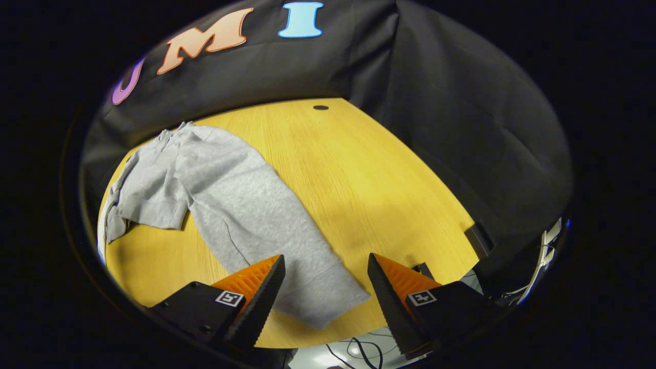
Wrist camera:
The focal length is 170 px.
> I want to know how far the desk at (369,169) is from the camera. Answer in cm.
30.3
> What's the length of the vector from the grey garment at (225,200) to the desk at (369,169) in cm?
25.9
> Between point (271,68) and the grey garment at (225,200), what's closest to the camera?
grey garment at (225,200)
